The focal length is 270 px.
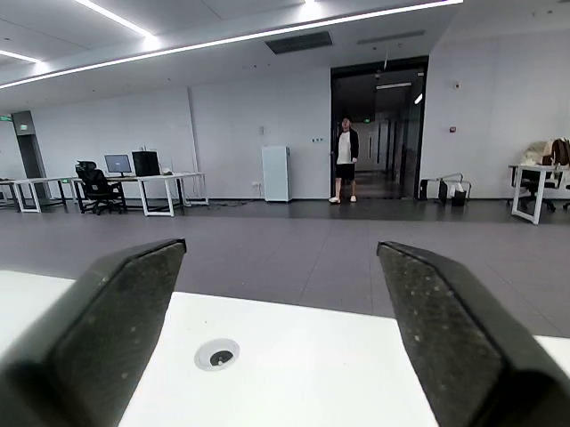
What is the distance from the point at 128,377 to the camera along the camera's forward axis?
0.07 metres

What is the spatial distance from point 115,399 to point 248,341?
0.33 m

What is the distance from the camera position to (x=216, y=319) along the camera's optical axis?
41.7cm

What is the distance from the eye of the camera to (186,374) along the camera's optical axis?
316 millimetres

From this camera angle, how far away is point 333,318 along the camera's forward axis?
16.15 inches

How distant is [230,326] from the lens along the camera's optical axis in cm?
40.1

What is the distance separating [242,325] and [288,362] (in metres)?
0.10

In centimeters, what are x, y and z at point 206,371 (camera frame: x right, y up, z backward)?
(-9.2, -16.8, -32.0)

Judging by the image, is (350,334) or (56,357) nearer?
(56,357)

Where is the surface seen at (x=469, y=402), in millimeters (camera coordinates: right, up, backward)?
(40, -37, -57)

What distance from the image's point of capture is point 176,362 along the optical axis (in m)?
0.33

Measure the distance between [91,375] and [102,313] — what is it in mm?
13

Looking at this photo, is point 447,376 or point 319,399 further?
point 319,399

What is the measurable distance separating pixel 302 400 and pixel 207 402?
3.82 inches

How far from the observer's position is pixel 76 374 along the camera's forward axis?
2.08 inches

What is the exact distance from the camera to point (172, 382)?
1.001 ft

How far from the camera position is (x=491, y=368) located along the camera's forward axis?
51mm

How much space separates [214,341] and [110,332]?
1.113 ft

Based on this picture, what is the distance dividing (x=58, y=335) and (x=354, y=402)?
293mm

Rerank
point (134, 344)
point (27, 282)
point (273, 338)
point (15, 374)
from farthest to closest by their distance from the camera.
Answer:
1. point (27, 282)
2. point (273, 338)
3. point (134, 344)
4. point (15, 374)

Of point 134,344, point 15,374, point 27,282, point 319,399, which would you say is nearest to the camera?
point 15,374

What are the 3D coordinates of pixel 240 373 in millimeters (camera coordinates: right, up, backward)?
(-51, -168, -315)

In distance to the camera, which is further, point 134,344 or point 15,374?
point 134,344
